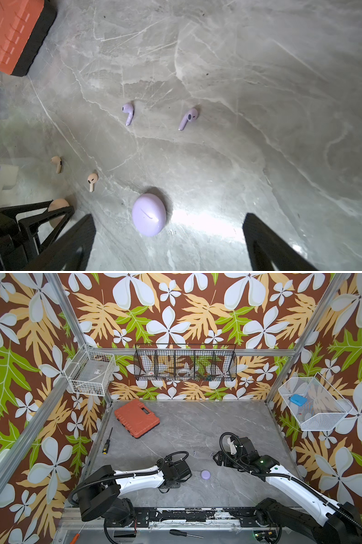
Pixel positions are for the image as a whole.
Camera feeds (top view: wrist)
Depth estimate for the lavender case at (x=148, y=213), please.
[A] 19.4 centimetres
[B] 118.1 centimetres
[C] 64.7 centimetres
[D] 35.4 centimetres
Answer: [A]
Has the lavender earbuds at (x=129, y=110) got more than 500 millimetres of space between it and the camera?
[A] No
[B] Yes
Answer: [A]
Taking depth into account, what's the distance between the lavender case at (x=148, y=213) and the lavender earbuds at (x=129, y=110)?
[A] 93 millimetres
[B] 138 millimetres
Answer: [B]
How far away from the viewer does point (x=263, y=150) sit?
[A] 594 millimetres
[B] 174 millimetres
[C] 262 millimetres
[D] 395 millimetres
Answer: [B]
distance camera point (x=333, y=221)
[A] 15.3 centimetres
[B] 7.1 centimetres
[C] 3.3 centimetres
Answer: [A]
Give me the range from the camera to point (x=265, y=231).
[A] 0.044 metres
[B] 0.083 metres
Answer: [B]
